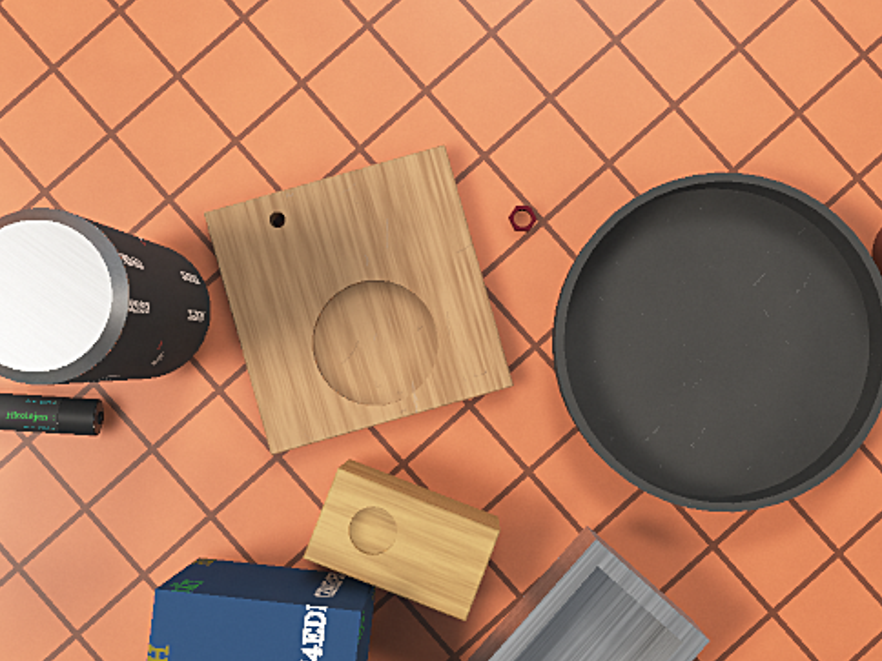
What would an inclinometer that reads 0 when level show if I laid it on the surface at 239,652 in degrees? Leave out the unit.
0

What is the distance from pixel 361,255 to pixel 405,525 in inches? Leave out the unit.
4.2

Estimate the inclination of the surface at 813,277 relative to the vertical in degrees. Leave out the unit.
90

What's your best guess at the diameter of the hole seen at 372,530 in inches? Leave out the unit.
0.7

